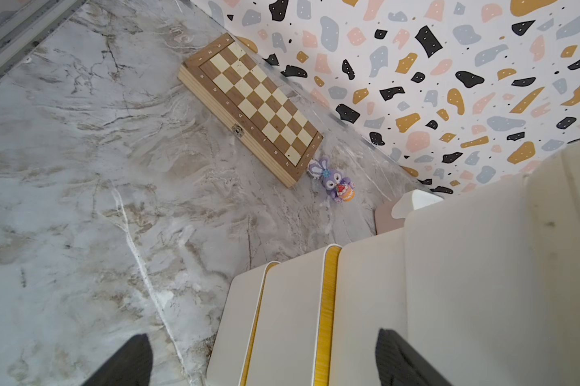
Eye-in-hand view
**Question:** In this wrist camera shot, should the small toy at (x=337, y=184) be moved to the right or to the left to line up with the gripper?
**Answer:** Left.

**Question:** The location of the wooden chessboard at (x=221, y=74): how do I move the small toy at (x=337, y=184) there, using the camera's left/right, up/down and forward/back? Report lengths in m.
**Answer:** Left: 0.197 meters; up: 0.158 meters; back: 0.064 meters.

